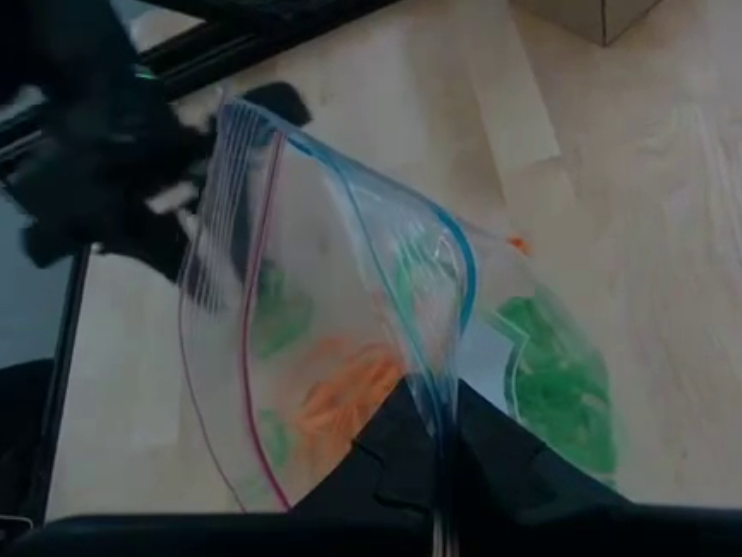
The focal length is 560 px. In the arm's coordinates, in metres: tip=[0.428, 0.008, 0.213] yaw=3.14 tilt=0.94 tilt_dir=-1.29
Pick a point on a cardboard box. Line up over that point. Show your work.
Cardboard box: at (607, 19)
Spot straight below the gripper: (547, 538)
Error right in the image ≈ 0.094 m
Error up in the image ≈ 0.317 m
Image right, in the arm's axes = (cos(yaw), sin(yaw)) = (cos(3.14), sin(3.14)) = (-1.000, 0.002)
Image up, in the arm's axes = (-sin(yaw), cos(yaw)) = (-0.002, -1.000)
Move = error right * image right + error up * image up = 0.094 * (-1.000, 0.002) + 0.317 * (-0.002, -1.000) = (-0.095, -0.317) m
Goal = tip + move = (0.428, 0.008) + (-0.095, -0.317) = (0.333, -0.309) m
Length of the move = sqrt((-0.095)^2 + (-0.317)^2) = 0.331 m
Lined up before moving (within 0.02 m)? 0.331 >= 0.02, so no
